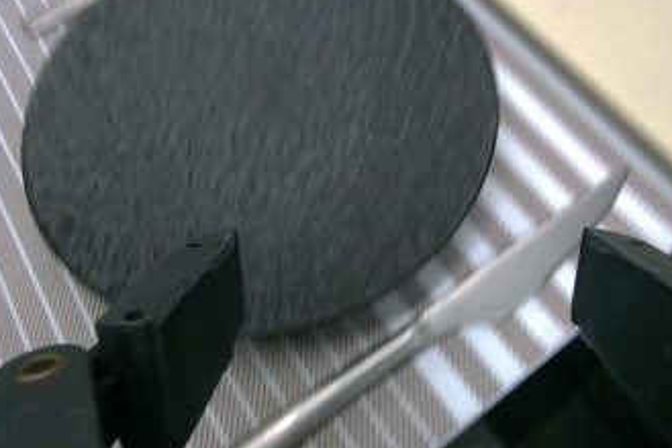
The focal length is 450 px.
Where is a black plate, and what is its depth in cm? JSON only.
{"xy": [266, 105], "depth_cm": 21.3}
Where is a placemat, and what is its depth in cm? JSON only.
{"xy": [21, 307], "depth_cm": 19.2}
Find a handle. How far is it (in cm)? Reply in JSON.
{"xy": [278, 436], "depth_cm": 16.8}
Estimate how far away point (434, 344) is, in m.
0.18
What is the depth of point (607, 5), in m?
0.24
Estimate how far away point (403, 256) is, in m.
0.17
